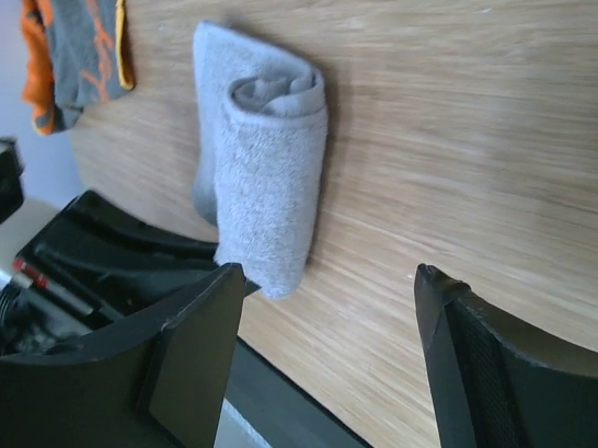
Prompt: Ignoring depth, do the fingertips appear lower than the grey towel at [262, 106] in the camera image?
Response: yes

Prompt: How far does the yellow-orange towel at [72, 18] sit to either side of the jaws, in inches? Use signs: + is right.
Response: -10.1

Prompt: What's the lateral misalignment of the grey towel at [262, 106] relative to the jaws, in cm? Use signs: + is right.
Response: -3.1

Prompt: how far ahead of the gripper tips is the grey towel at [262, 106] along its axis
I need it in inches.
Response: 3.3

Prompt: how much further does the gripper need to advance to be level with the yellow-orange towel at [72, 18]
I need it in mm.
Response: 335

